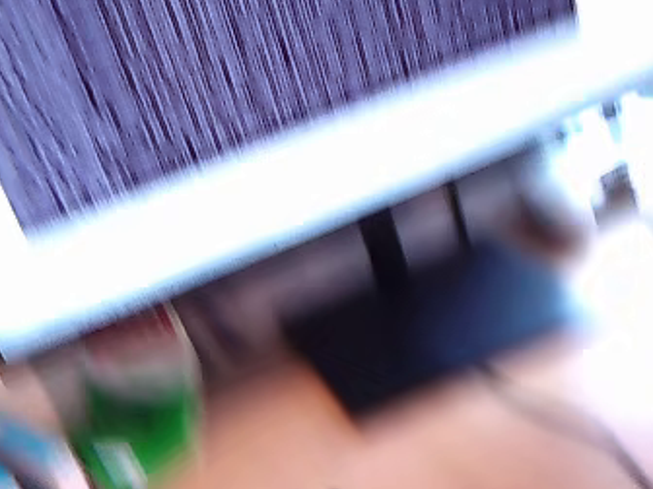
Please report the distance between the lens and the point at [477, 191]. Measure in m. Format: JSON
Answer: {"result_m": 0.738}
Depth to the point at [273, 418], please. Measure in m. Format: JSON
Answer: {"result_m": 0.591}
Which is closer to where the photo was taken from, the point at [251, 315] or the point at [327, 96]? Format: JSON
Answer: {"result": "point at [327, 96]"}
